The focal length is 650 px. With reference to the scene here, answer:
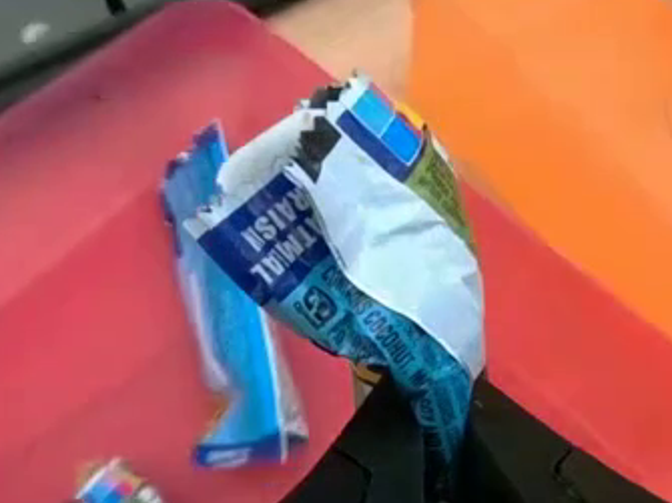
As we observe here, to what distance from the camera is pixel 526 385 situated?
0.791ft

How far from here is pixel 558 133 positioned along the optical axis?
23.1 centimetres

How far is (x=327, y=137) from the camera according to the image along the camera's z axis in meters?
0.08

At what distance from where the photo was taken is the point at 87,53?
10.38 inches

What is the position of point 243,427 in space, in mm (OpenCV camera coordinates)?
(-28, 55, 201)

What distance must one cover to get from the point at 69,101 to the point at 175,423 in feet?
0.37

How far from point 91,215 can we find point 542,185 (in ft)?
0.60

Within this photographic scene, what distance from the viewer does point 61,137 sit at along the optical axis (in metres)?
0.22

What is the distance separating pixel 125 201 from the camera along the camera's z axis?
260 millimetres

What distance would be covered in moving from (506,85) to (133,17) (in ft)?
0.51

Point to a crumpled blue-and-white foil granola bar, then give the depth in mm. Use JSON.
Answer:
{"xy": [362, 235], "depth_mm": 82}

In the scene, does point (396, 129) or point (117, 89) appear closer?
point (396, 129)

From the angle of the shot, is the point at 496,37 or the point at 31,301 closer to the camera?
the point at 31,301

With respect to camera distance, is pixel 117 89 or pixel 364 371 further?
pixel 117 89

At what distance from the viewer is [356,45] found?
0.31m

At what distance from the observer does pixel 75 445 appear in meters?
0.22

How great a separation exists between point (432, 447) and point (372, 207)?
0.03 metres

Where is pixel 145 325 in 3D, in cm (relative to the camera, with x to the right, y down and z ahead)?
(-7.0, 2.7, 24.1)
